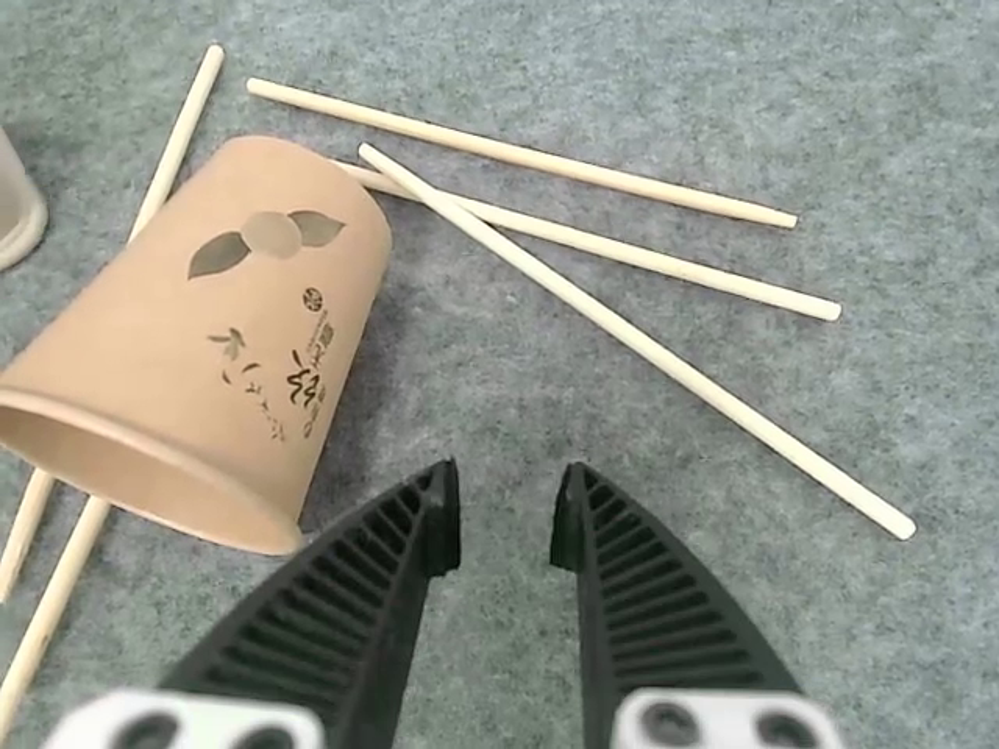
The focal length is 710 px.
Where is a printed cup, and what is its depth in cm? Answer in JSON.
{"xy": [220, 358], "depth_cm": 14.5}
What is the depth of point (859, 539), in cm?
18.1
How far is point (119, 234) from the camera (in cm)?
23.2
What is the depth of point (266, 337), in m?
0.153
